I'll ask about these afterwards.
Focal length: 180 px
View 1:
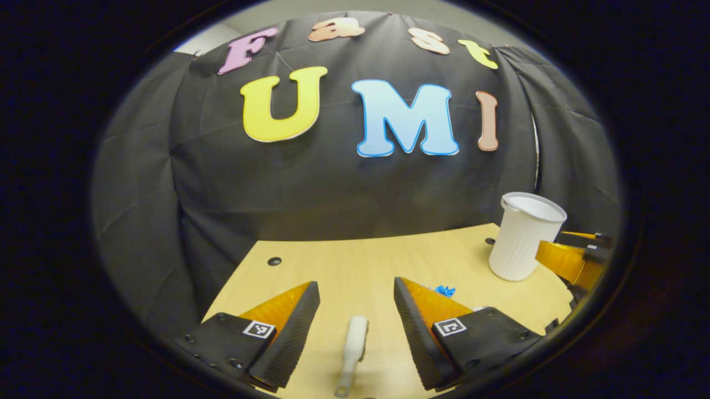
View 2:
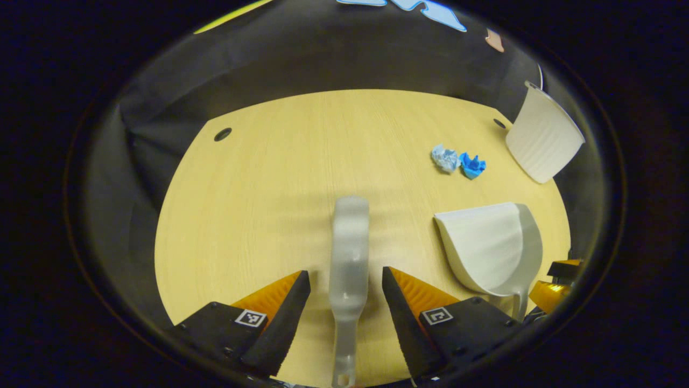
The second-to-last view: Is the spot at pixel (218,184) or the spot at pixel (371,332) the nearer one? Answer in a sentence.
It's the spot at pixel (371,332).
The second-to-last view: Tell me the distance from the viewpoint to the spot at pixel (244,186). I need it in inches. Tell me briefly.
Estimated at 20.9 inches.
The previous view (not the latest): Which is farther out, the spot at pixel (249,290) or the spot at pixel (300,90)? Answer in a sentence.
I'd go with the spot at pixel (300,90).
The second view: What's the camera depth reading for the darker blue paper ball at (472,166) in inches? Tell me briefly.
Looks like 9.4 inches.
